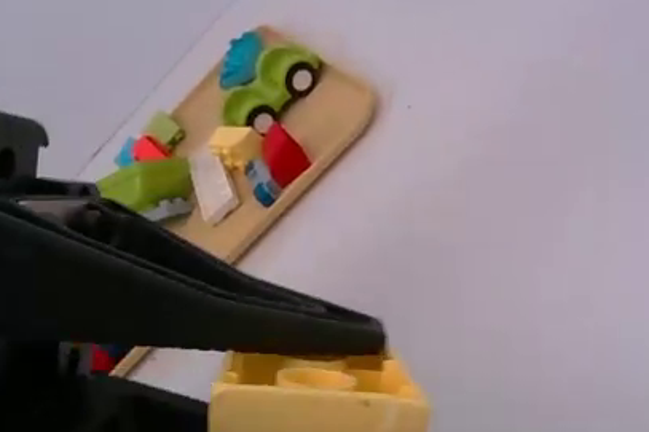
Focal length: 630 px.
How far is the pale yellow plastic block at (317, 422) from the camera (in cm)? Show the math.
True size ≈ 3.4 cm
Edge pixels: (208, 422), (428, 422)
Apparent size = 428 − 208 = 220 px
Distance from the camera = focal length × true size / apparent size = 630 × 3.4 / 220 = 9.7 cm
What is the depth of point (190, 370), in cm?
44.6
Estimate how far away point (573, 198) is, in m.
0.32
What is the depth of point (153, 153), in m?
0.60
